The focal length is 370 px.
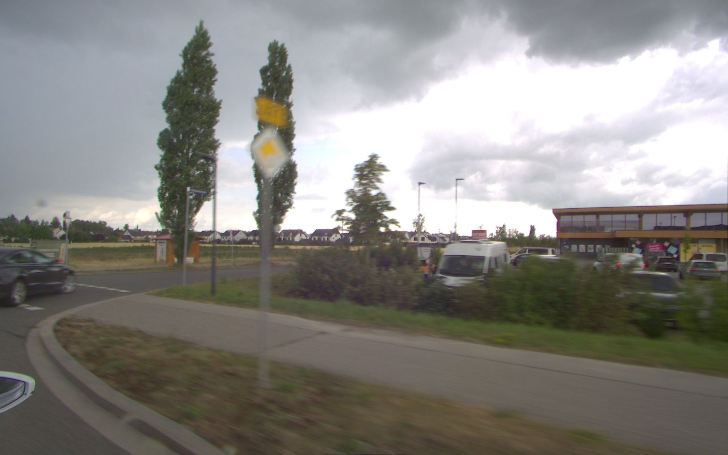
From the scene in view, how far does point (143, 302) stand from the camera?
9931 millimetres

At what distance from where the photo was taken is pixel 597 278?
8.93 meters

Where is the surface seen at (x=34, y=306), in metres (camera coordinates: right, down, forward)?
(-7.79, 1.65, 8.80)

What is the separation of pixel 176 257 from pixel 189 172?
9545 millimetres

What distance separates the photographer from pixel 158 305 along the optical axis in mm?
9612

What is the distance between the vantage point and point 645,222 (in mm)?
58780

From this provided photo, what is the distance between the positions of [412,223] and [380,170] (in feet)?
132

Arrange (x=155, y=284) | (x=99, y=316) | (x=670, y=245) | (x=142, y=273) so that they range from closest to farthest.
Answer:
1. (x=99, y=316)
2. (x=155, y=284)
3. (x=142, y=273)
4. (x=670, y=245)

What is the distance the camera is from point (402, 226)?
14.1 metres

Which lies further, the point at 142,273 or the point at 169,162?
the point at 169,162

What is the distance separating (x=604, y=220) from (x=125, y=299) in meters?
69.2

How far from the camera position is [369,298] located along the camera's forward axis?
11943 mm

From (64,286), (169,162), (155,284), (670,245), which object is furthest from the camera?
(670,245)

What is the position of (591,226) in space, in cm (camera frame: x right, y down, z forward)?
(3807, -133, 6243)

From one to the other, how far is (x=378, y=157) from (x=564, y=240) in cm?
6148

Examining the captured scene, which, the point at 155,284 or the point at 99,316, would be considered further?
the point at 155,284

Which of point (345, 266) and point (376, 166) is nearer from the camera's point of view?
point (345, 266)

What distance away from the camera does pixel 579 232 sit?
203 feet

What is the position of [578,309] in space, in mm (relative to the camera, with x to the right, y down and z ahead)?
(5151, 1736, 8971)

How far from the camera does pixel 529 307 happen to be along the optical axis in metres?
9.15

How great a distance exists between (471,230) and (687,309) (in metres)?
26.9

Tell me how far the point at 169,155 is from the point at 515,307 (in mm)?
21907

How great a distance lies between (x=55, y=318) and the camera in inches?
272
